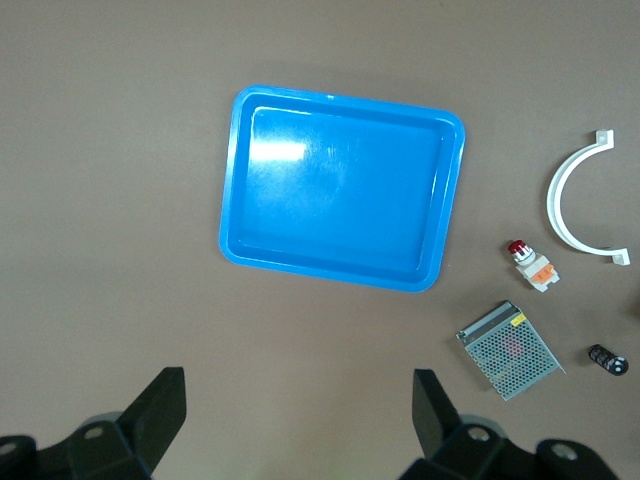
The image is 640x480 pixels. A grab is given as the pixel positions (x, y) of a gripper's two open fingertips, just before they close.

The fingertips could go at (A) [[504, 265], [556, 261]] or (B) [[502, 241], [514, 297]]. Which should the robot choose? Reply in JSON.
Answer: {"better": "A", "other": "slips"}

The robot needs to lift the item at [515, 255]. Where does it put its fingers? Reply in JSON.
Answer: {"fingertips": [[513, 276], [543, 250]]}

